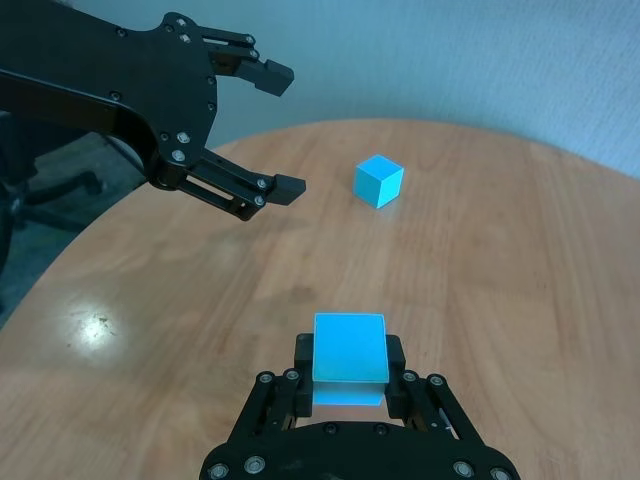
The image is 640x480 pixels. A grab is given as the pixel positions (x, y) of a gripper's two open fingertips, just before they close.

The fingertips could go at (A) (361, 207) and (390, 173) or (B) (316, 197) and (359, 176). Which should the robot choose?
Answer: A

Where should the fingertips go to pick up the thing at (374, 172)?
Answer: [[346, 182], [406, 195]]

